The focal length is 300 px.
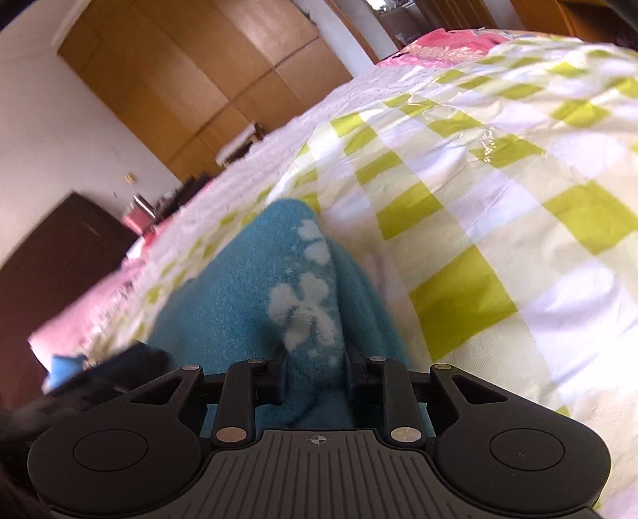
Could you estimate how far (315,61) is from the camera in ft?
5.703

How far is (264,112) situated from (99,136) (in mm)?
1352

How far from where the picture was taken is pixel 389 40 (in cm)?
285.2

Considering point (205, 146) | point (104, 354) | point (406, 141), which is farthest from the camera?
point (205, 146)

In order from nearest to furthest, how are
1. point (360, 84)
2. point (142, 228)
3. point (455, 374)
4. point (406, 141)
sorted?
1. point (455, 374)
2. point (406, 141)
3. point (360, 84)
4. point (142, 228)

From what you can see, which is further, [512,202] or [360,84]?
[360,84]

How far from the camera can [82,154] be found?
146.1cm

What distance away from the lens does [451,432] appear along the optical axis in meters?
0.055

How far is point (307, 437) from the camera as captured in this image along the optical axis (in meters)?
0.056

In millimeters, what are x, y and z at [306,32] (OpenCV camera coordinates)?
(-102, -1706, 1577)

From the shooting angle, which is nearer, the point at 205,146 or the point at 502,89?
the point at 502,89

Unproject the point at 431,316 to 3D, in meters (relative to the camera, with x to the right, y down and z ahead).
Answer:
(0.064, 0.024, 0.163)

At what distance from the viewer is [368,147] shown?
377 millimetres

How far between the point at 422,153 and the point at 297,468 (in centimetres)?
31.4

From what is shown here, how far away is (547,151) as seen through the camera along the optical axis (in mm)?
174

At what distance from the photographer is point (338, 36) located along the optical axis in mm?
1840

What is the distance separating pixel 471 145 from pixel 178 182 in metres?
2.611

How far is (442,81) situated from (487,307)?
18.83 inches

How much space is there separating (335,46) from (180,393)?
248.1cm

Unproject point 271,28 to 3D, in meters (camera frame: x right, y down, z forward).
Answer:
(-0.348, -1.732, 1.531)

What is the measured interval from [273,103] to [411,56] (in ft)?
4.818

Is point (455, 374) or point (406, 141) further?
point (406, 141)

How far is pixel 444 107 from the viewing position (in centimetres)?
33.8
